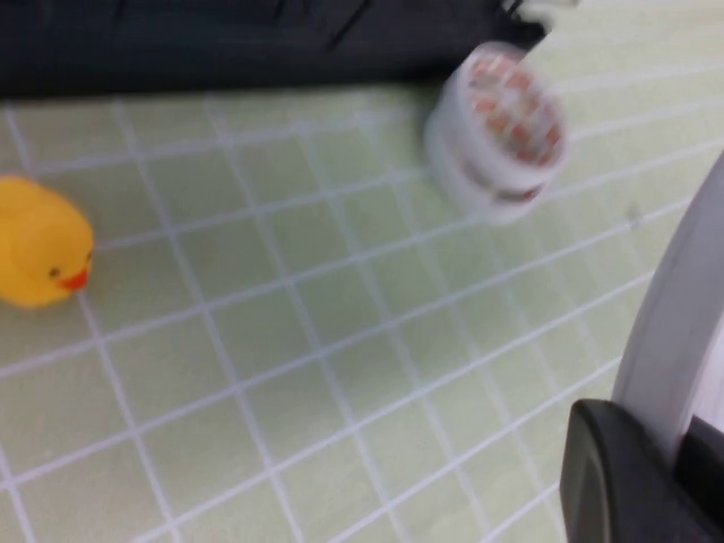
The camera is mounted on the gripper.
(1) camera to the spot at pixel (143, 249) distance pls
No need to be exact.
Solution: 31 cm
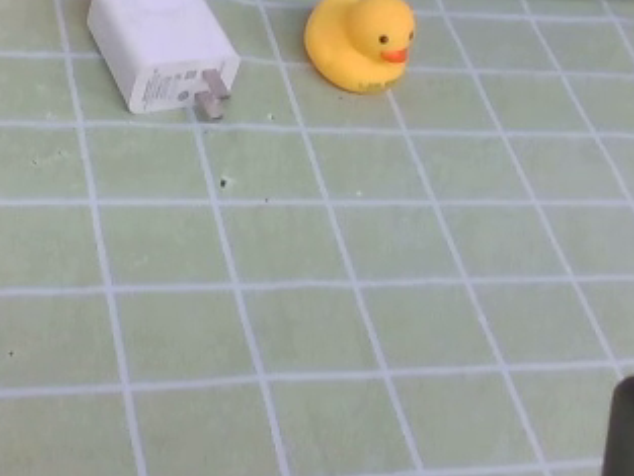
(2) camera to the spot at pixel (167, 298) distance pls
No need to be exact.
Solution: 44 cm
